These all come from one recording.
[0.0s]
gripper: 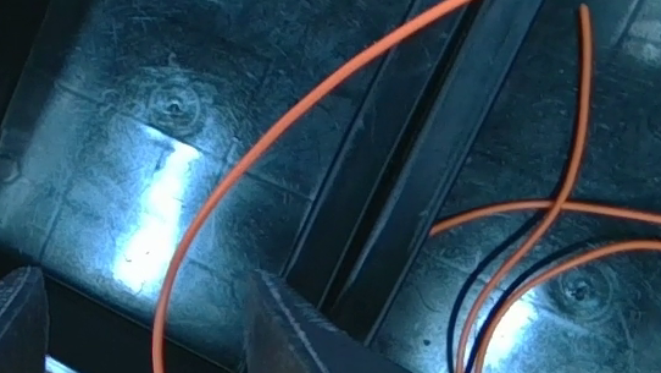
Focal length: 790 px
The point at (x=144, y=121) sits 23.1 cm from the camera.
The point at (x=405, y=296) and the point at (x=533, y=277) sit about 3.4 cm from each other.
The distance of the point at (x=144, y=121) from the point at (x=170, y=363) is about 7.2 cm.
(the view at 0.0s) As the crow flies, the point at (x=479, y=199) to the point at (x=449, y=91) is 8.2 cm.
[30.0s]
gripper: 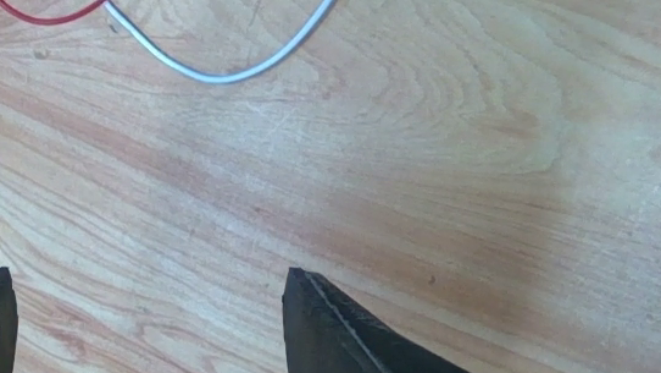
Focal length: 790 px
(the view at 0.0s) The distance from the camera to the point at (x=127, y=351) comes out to 21.5 cm.
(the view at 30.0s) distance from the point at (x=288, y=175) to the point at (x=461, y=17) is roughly 6.1 cm
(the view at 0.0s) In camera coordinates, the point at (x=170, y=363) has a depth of 22.0 cm.
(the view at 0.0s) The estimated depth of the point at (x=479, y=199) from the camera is 22.9 cm.
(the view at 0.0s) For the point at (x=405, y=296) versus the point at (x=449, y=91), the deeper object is the point at (x=405, y=296).
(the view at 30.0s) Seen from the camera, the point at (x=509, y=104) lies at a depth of 21.4 cm.
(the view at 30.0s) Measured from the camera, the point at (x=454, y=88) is 21.6 cm away.
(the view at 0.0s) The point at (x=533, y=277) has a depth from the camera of 22.9 cm.
